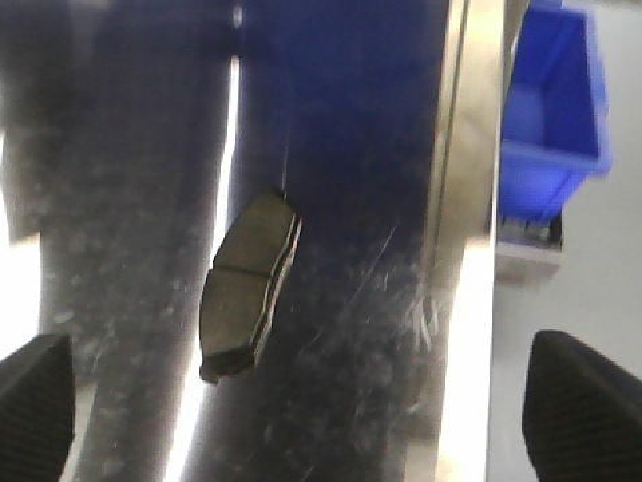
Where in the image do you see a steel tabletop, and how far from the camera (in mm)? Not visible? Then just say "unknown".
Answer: (74,117), 438 millimeters
